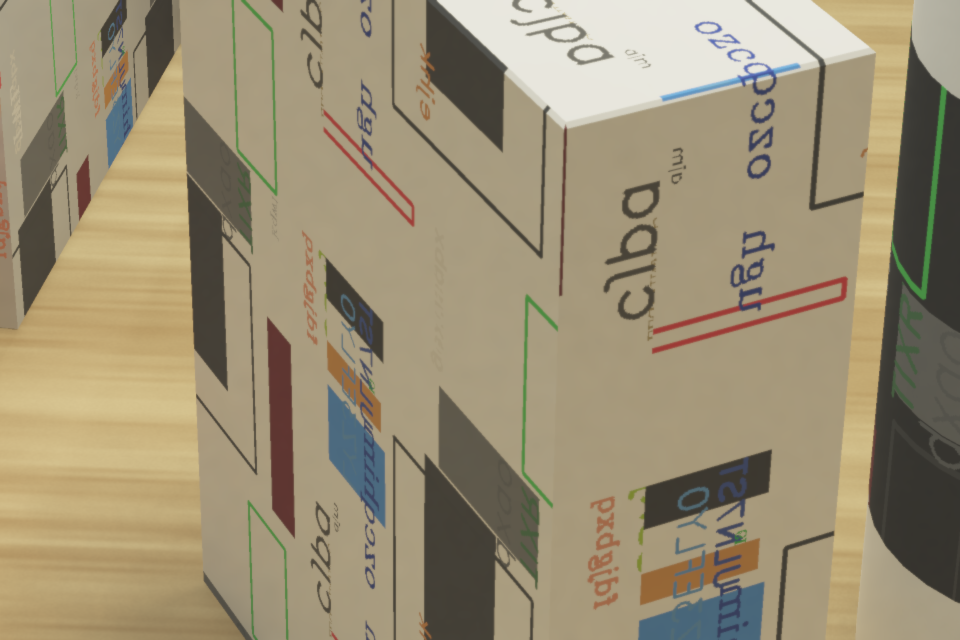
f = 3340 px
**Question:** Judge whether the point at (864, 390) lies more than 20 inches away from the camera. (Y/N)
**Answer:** Y

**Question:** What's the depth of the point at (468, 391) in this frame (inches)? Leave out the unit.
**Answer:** 23.6

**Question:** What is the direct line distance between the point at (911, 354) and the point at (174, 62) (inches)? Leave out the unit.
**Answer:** 13.8

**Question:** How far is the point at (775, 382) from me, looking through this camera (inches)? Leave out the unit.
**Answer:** 23.1

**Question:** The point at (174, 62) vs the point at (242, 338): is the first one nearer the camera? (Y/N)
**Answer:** N

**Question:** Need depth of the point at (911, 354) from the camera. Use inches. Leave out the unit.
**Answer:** 27.1

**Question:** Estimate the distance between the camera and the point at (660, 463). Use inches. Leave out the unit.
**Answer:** 23.0

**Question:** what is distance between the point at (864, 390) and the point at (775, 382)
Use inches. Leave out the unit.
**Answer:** 10.1

